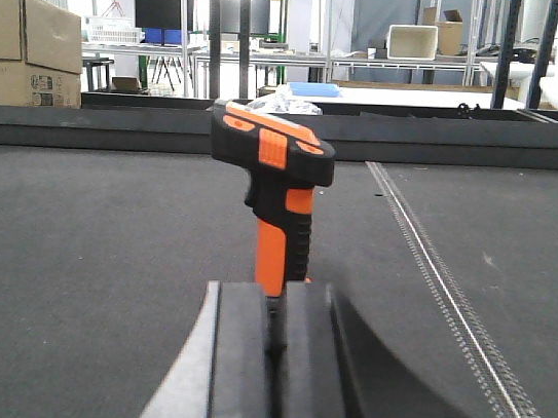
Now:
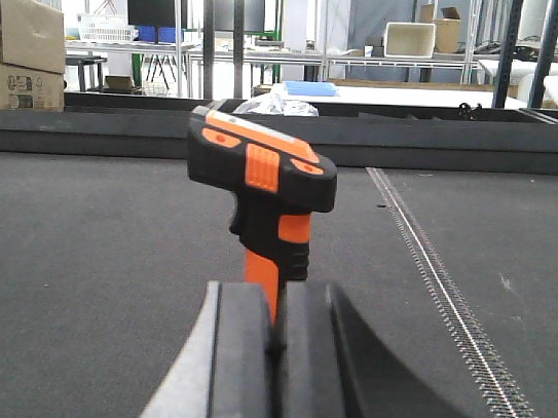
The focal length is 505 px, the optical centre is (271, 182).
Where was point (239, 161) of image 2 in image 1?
[254, 143]
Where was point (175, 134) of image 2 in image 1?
[184, 130]
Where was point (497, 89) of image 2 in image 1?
[496, 90]
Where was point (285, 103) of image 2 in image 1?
[289, 103]
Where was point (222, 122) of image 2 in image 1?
[239, 111]
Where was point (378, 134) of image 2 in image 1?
[381, 130]
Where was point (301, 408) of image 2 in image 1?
on the gripper
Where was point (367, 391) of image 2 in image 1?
on the gripper
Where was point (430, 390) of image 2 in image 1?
on the gripper
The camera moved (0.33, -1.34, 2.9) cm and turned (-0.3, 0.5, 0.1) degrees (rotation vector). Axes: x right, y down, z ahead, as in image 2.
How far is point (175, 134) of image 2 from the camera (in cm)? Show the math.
Same point in image 1: (184, 130)
Lens distortion: small
Without the rotation = (184, 130) rotated by (0.3, -0.5, -0.1) degrees = (179, 127)
Disparity in y = 127 − 134 = -7 px, too small to triangulate
Estimated depth ≈ 91.4 cm
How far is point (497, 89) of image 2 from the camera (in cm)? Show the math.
Same point in image 1: (496, 90)
Lens distortion: small
Without the rotation = (496, 90) rotated by (0.3, -0.5, -0.1) degrees = (491, 87)
Disparity in x = 491 − 497 = -6 px, too small to triangulate
Estimated depth ≈ 196.6 cm
